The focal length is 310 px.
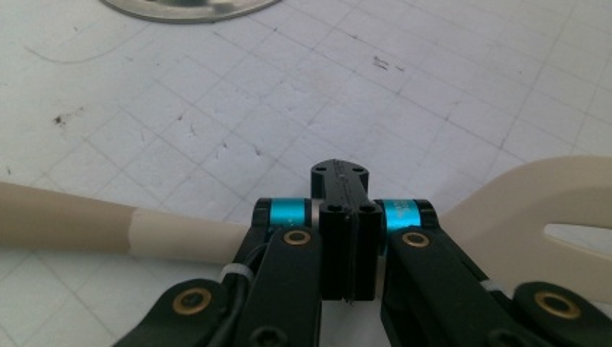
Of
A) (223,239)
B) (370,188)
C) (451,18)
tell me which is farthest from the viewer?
(451,18)

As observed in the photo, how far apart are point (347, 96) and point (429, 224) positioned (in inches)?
3.25

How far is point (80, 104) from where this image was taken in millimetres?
139

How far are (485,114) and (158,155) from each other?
140 millimetres

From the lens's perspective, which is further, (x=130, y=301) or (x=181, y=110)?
(x=181, y=110)

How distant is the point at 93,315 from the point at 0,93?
0.116 meters

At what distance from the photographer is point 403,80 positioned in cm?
14.4

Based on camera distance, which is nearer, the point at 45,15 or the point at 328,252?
the point at 328,252

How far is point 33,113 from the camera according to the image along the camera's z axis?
0.137 metres

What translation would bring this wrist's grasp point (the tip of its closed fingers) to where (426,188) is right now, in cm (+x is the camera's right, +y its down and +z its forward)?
(3.7, -0.2, 0.7)

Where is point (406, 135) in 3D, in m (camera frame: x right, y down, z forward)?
(0.042, -0.016, 0.131)

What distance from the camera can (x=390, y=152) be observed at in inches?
5.01

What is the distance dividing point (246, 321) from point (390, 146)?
0.101 m

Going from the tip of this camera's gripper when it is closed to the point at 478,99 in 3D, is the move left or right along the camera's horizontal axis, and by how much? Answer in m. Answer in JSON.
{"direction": "right", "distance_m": 0.067}

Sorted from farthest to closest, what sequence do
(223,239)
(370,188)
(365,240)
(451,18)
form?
(451,18) > (370,188) > (223,239) > (365,240)

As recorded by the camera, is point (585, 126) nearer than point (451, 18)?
Yes

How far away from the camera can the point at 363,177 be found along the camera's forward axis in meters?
0.092

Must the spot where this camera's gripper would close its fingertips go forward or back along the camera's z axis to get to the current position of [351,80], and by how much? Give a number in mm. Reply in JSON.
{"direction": "forward", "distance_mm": 31}

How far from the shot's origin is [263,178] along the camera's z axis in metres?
0.122

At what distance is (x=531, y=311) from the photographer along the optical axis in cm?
4.4

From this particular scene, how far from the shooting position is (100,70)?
0.148 m

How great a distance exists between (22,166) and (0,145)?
16 millimetres

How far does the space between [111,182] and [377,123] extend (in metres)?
0.110

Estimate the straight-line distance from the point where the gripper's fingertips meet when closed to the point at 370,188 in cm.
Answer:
1.7

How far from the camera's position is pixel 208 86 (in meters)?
0.143

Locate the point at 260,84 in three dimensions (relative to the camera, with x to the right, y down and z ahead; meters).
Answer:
(-0.021, -0.041, 0.144)

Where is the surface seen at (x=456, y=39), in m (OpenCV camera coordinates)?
(0.076, -0.067, 0.156)
